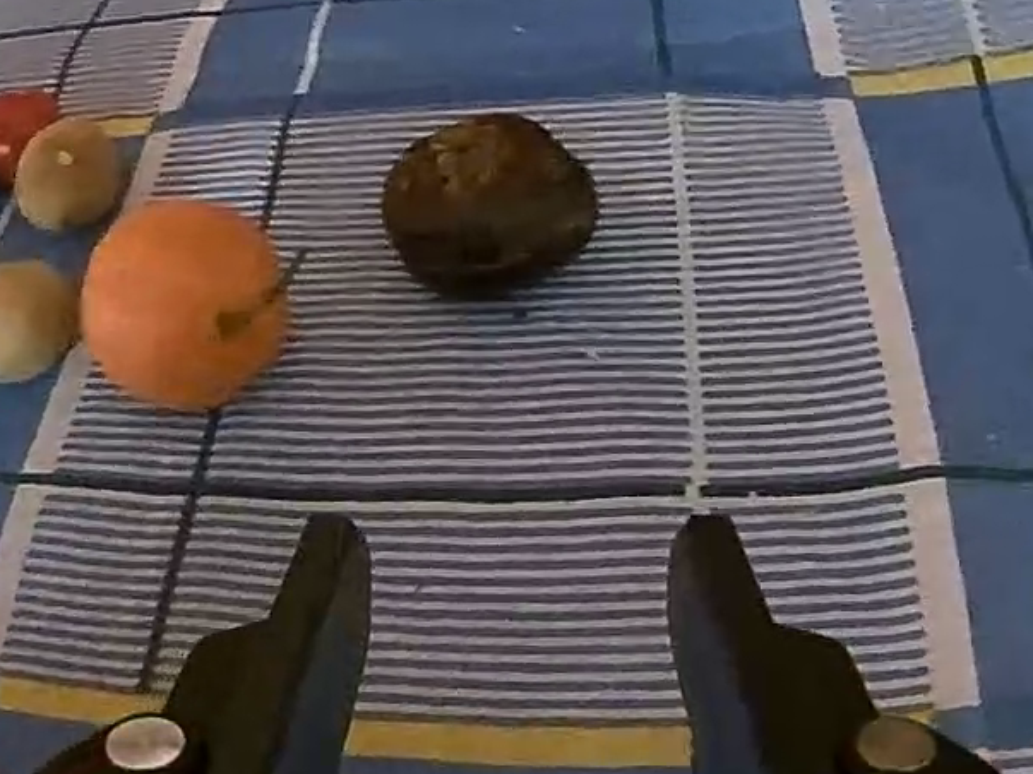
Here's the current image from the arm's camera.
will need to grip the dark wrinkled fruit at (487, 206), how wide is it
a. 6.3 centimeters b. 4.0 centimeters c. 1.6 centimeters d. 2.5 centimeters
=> b.
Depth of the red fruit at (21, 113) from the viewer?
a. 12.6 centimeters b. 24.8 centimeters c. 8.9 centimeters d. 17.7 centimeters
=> b.
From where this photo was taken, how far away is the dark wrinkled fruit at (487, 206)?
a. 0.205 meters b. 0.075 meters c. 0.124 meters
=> a.
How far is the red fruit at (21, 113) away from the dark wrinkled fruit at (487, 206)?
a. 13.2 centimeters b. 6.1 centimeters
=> a.
